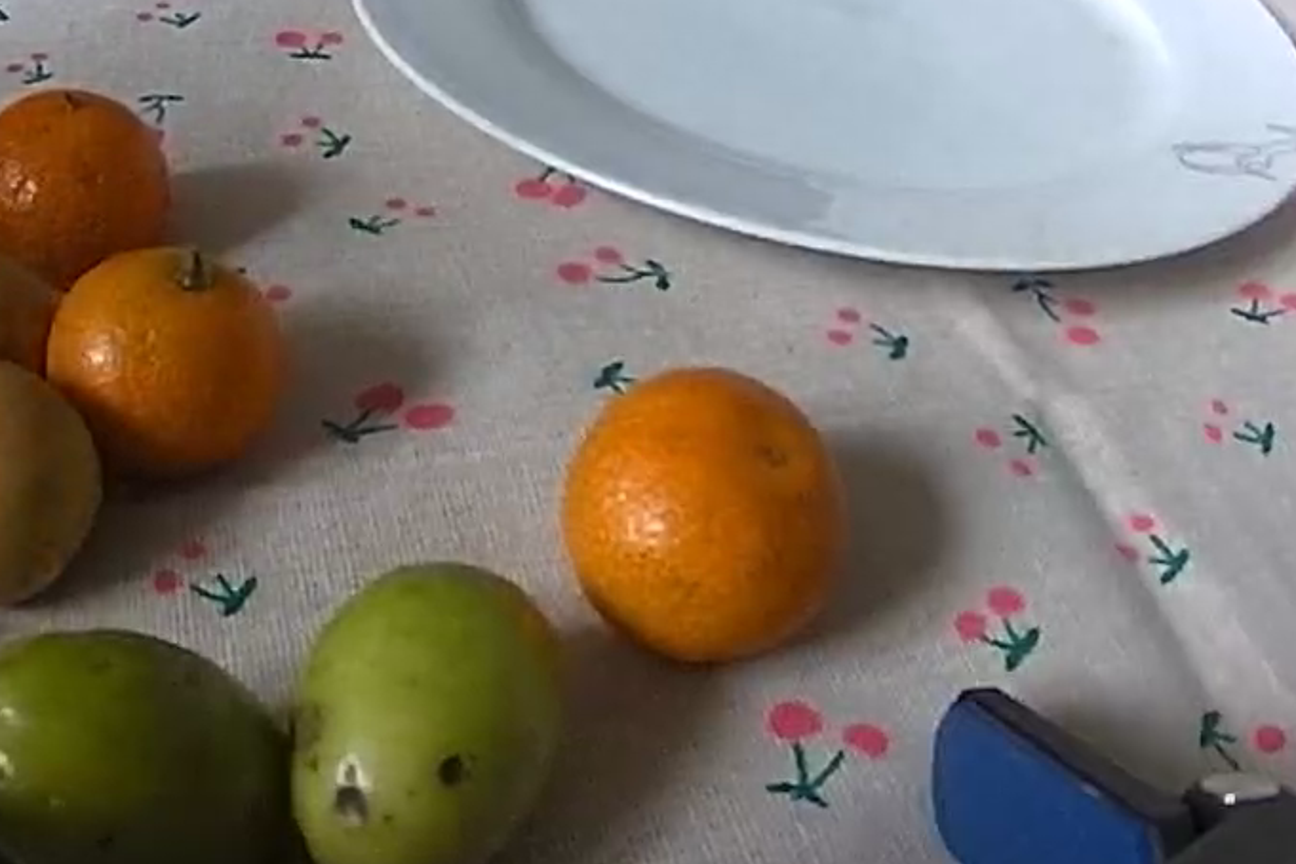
Question: If the image were flipped horizontally, which would be further left, the orange fruit at [705, 518] or the green fruit at [431, 689]?
Answer: The orange fruit.

Question: If the frame were rotated by two half-turns, where would the green fruit at [431, 689] sit relative to the orange fruit at [705, 518], right or left?
Answer: Left.

Question: Reading the image line by line, starting at the top like a page of text, which of the orange fruit at [705, 518] or the green fruit at [431, 689] comes earlier?
Answer: The orange fruit.

Question: If objects in the photo were listed from top to bottom, which of the orange fruit at [705, 518] or the green fruit at [431, 689] would come later?
Answer: The green fruit.

